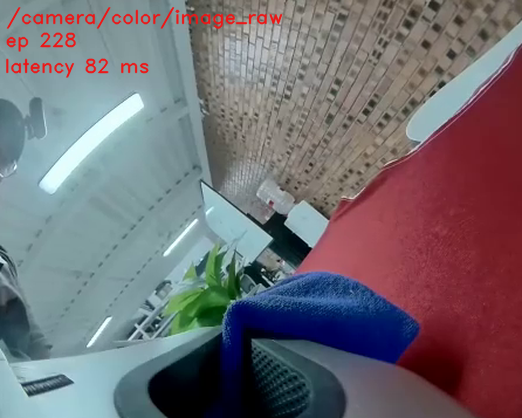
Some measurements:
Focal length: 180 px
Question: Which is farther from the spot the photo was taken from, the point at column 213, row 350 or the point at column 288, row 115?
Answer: The point at column 288, row 115

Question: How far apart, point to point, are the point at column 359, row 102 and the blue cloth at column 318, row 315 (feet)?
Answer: 4.9 ft

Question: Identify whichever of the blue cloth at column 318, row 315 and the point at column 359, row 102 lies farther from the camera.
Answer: The point at column 359, row 102

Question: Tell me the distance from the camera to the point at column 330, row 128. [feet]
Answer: 4.7 ft

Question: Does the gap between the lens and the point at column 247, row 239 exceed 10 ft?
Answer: No

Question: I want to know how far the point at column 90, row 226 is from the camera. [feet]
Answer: 7.3 ft

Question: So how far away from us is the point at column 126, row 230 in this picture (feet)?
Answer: 10.3 ft

